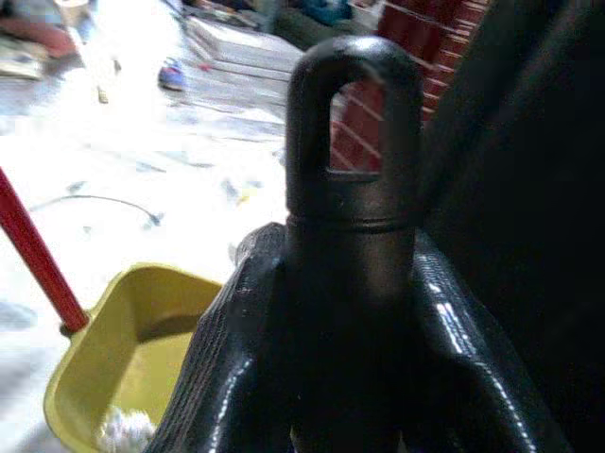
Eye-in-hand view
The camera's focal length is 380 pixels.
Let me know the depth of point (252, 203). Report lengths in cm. 124.4 cm
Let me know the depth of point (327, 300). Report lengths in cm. 6.3 cm
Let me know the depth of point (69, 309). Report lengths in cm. 40.3 cm
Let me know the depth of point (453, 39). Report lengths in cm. 48.6 cm
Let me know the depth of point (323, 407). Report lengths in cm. 6.8 cm
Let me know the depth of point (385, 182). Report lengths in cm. 5.9 cm
